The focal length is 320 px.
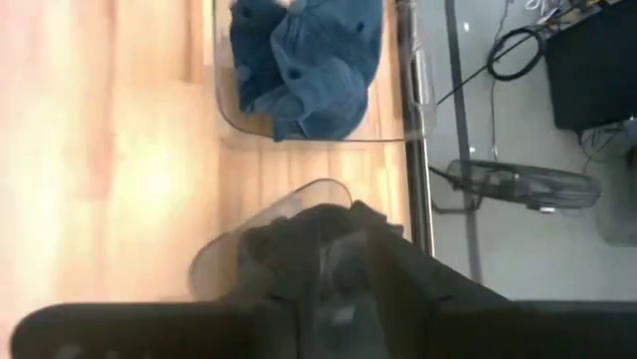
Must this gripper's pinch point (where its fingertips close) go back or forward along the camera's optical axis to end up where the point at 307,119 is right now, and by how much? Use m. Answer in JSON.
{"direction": "forward", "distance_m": 0.199}

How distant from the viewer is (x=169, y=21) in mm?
377

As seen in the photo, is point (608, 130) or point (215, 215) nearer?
point (215, 215)

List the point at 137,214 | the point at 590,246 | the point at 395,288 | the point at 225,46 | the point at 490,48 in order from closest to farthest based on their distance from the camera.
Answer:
the point at 395,288, the point at 137,214, the point at 225,46, the point at 490,48, the point at 590,246

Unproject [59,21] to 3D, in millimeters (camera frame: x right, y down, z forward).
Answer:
(-268, -166, 333)

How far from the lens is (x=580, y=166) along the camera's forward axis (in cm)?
212.8

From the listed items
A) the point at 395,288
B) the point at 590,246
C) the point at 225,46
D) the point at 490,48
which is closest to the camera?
the point at 395,288

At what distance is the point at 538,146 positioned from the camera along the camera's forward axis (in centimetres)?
198.1

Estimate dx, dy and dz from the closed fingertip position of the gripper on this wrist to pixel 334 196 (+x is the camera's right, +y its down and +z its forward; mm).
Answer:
(14, 2, 326)

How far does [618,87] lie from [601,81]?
91 mm

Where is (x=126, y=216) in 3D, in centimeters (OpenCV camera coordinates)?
(-19.9, 3.7, 33.6)

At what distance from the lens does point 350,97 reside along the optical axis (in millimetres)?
291

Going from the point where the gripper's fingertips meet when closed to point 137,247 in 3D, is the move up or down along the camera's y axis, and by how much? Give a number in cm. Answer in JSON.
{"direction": "down", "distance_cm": 5.1}

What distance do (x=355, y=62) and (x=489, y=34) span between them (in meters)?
2.037

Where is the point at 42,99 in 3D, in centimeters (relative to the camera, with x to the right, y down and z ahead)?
(-27.4, -8.2, 31.9)

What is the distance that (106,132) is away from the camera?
33.8cm

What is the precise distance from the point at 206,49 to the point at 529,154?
2097 millimetres

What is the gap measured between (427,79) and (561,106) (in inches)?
83.24

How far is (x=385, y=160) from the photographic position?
47.5 cm

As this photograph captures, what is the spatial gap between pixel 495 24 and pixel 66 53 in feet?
7.410

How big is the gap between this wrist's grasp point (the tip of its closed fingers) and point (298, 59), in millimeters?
212

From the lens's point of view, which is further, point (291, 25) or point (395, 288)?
point (291, 25)

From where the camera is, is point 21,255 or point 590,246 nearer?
point 21,255

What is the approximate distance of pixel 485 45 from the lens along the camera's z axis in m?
1.893

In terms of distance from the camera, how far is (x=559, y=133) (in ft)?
6.833

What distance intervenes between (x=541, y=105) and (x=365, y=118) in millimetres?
2124

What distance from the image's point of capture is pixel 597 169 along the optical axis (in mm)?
2200
